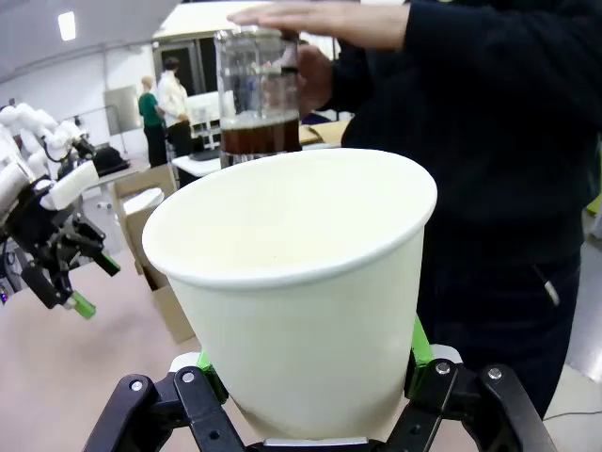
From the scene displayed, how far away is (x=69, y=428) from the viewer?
0.968 feet

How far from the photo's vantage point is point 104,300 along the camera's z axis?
1.846 feet

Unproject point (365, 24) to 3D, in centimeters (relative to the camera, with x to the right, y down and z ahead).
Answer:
(5.8, -19.0, 26.7)

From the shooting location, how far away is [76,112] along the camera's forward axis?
490.5cm

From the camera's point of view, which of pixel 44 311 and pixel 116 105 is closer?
pixel 44 311

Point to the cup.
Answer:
[302,283]

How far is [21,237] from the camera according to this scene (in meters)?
0.312

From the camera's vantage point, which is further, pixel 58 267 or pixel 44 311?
pixel 44 311

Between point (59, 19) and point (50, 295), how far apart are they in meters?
4.274

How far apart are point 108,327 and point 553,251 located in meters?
0.634

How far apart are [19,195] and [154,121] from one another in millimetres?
4461

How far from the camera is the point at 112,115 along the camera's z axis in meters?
5.338

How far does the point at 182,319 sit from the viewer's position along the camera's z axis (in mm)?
440

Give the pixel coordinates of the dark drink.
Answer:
(261,137)

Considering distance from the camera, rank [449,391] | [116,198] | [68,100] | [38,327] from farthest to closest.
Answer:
[68,100], [38,327], [116,198], [449,391]

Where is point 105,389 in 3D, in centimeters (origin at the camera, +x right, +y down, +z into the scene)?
(-25.3, 20.2, 36.1)

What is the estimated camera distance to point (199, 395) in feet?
0.318

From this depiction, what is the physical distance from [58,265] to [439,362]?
0.415 m

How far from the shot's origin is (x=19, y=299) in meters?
0.581
